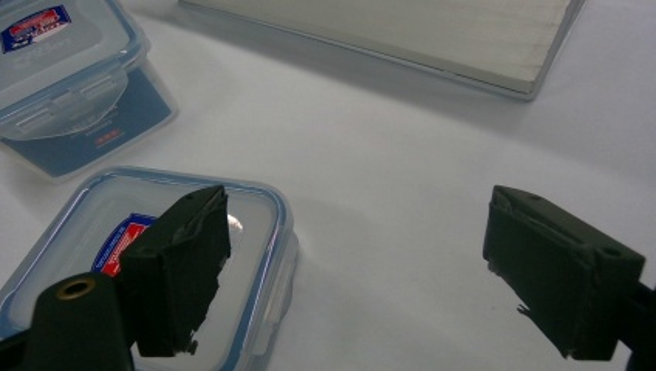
> pixel (212, 169) or pixel (211, 348) nearer to camera
pixel (211, 348)
> What's the camera depth reading for pixel (562, 257)? (Unit: mm)
about 68 mm
> Where along the depth axis is pixel (56, 87), counting from the camera? (Unit: mm)
about 211 mm
> Pixel (635, 223) — depth? (Unit: mm)
about 174 mm
> Now find how far pixel (212, 169) is from pixel (635, 223). (Unit: mm)
about 255 mm
> Give me the depth of pixel (336, 121). (Unit: mm)
about 249 mm
> What is the depth value of pixel (515, 254)? (Unit: mm)
about 82 mm
